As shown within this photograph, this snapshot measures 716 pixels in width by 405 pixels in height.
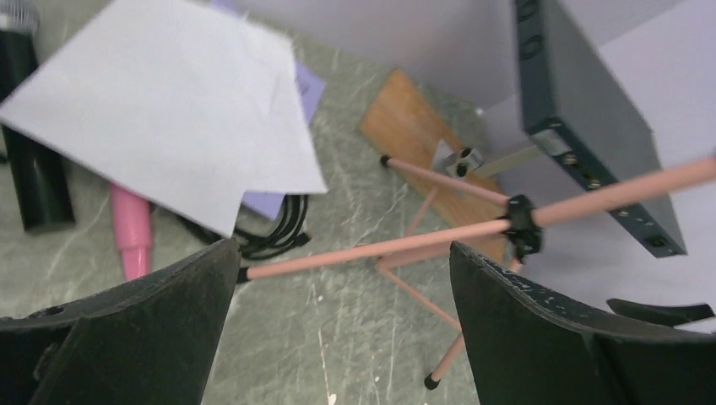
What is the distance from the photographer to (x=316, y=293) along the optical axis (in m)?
0.490

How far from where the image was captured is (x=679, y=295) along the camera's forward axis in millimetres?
704

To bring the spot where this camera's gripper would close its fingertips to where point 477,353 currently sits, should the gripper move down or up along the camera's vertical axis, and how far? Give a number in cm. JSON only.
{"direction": "down", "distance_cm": 2.9}

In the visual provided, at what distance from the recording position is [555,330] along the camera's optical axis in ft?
0.227

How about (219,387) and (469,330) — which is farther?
(219,387)

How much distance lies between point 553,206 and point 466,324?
27.2cm

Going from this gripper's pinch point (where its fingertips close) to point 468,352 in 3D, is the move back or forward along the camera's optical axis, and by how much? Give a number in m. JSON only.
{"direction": "back", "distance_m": 0.027}

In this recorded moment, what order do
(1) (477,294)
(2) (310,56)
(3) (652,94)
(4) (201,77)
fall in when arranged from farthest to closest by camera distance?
(3) (652,94)
(2) (310,56)
(4) (201,77)
(1) (477,294)

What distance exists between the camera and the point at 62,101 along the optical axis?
319mm

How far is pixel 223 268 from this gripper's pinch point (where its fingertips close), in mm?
46

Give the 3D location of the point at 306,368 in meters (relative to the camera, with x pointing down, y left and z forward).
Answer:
(0.202, 0.062, 0.449)

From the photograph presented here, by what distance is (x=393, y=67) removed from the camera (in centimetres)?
77.5

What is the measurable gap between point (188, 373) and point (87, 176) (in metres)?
0.347

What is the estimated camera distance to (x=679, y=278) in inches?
27.74

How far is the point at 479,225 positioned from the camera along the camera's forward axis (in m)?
0.363

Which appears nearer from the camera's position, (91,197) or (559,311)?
(559,311)

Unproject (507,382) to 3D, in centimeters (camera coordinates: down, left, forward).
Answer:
(4.5, -3.8, 9.2)

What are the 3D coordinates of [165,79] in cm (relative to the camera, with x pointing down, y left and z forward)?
(-14.5, 22.1, 41.9)

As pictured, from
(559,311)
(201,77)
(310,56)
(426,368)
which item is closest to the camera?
(559,311)

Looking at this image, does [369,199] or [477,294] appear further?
[369,199]

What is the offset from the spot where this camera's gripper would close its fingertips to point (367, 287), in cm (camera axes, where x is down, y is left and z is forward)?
(10.7, -2.2, 40.2)

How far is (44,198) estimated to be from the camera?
30.9 cm

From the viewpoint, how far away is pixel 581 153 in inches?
17.15

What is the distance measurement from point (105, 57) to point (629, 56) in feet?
3.143

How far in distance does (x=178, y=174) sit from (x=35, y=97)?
127mm

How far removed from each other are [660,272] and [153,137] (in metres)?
0.917
